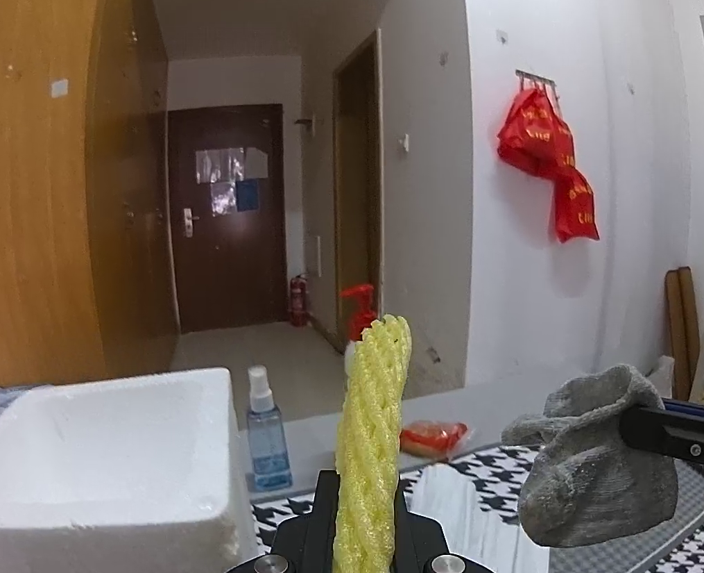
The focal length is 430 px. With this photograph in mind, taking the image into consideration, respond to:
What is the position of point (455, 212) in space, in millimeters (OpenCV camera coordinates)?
(380, -286, 1553)

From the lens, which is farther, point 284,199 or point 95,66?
point 284,199

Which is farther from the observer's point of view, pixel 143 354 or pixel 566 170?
pixel 143 354

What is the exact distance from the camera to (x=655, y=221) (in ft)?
5.821

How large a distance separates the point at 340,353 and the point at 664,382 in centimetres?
215.3

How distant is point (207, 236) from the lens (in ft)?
11.951

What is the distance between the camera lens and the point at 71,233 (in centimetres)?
112.8

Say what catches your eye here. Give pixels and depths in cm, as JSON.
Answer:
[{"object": "sock", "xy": [596, 471], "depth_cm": 14.2}]

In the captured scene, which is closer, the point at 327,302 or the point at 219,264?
the point at 327,302

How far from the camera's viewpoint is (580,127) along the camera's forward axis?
1.529 meters

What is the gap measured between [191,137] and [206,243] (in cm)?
98.5

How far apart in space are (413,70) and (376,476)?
1.957 m

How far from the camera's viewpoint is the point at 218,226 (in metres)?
3.667

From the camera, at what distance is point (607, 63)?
5.021 feet

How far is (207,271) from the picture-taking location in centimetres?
368.6

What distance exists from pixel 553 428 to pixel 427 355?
1668mm

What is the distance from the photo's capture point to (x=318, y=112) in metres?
3.181

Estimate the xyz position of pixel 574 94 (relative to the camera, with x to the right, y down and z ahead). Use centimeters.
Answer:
(90.6, -85.1, 149.6)
